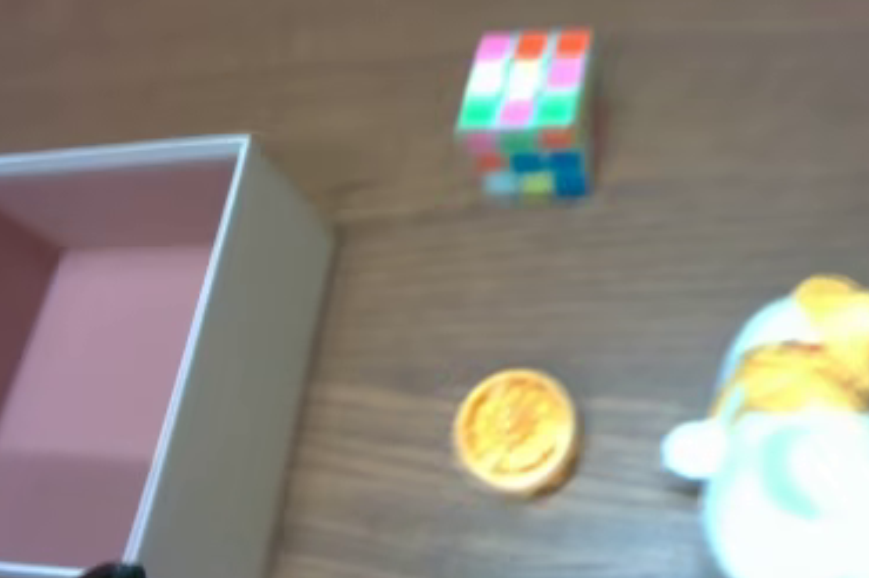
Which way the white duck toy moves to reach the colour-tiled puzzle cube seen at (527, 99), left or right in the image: left.
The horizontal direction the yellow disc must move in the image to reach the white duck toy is right.
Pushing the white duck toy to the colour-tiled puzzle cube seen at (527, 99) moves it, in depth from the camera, farther
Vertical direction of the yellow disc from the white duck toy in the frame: up
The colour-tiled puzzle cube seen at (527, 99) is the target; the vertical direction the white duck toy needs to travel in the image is up.
